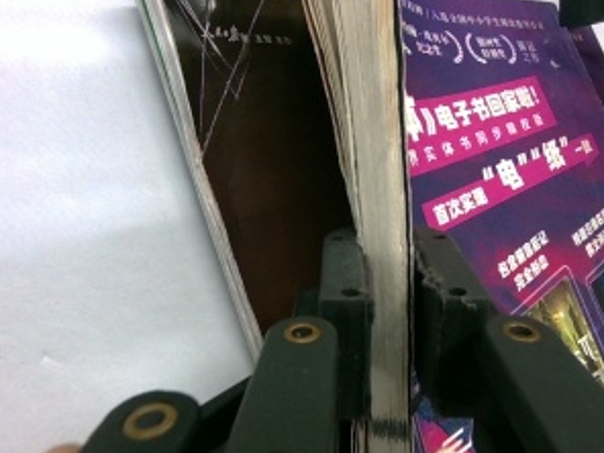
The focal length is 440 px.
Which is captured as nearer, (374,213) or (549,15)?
(374,213)

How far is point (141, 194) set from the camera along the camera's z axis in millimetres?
123

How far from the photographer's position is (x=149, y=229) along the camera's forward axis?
121 mm

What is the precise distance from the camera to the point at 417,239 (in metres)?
0.097

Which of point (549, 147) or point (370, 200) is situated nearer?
point (370, 200)

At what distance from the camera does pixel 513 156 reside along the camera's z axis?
170 mm

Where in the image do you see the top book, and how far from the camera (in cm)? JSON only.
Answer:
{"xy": [488, 190], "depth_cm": 16.0}

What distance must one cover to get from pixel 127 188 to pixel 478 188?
0.117 m

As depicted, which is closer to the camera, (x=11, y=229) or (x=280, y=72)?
(x=11, y=229)

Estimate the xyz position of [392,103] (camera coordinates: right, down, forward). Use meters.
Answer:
(0.018, -0.024, 0.085)

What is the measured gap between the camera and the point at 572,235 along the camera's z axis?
0.176m

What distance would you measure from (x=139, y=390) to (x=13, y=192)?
0.056 metres

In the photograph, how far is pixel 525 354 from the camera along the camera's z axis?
0.199 feet

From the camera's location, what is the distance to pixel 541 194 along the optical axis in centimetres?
17.3

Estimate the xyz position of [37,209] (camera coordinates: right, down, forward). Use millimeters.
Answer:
(-63, -4, 113)

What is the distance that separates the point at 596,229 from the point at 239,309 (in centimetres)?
16.3

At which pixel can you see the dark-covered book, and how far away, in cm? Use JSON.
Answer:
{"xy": [264, 160], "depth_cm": 13.4}

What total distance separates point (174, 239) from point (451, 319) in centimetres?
7.9

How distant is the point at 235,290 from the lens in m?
0.119
